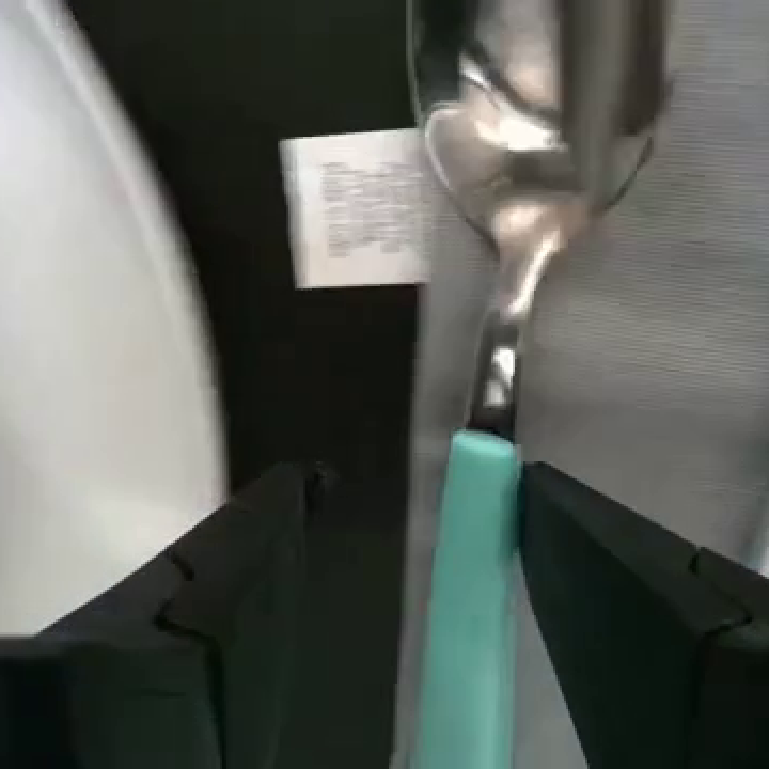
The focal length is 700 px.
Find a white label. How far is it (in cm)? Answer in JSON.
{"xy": [355, 210], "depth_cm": 11.2}
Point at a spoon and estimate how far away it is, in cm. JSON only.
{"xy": [473, 556], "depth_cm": 10.7}
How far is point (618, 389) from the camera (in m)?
0.108
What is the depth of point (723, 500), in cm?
10.9
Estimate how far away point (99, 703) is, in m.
0.043
